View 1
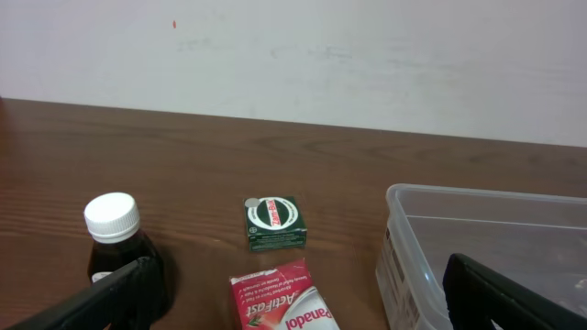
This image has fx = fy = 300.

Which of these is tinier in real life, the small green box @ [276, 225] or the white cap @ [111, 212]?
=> white cap
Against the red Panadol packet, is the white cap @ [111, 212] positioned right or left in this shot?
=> left
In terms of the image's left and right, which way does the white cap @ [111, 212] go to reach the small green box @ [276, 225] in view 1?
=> right
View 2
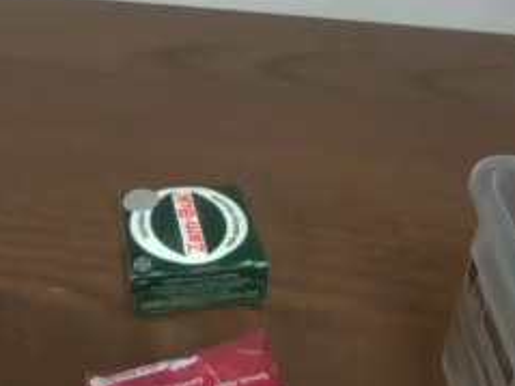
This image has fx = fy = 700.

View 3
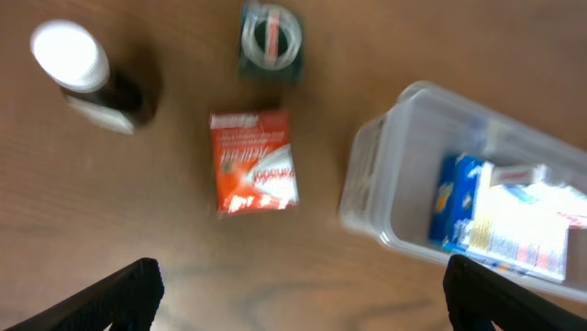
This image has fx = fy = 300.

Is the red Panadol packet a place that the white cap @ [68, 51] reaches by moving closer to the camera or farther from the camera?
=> farther
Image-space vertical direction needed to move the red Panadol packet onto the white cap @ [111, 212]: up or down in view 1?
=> up
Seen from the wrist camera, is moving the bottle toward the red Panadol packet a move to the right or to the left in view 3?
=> right
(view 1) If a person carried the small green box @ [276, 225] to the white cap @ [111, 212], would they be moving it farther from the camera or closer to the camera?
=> closer
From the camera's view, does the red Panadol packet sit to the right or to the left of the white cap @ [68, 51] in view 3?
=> right
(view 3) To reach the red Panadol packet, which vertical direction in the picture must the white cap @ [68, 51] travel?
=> down
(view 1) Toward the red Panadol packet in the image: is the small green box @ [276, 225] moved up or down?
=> down
